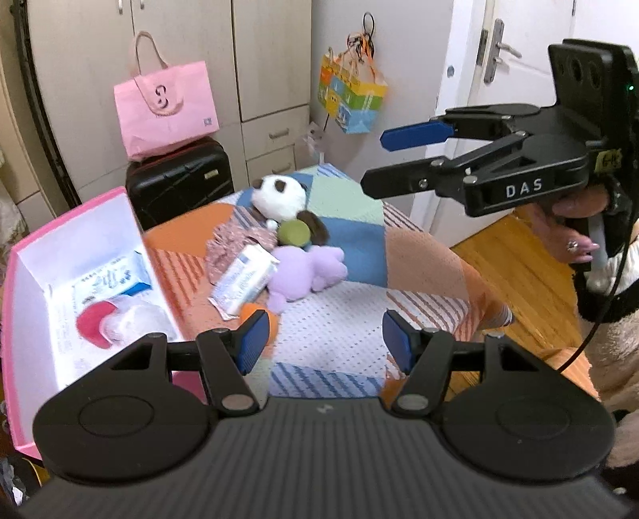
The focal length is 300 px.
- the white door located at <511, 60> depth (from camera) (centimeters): 68
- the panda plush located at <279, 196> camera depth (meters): 0.40
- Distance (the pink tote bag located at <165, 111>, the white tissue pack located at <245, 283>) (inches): 29
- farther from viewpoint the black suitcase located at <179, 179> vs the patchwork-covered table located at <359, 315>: black suitcase
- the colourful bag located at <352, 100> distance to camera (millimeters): 853
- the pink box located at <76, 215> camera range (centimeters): 29
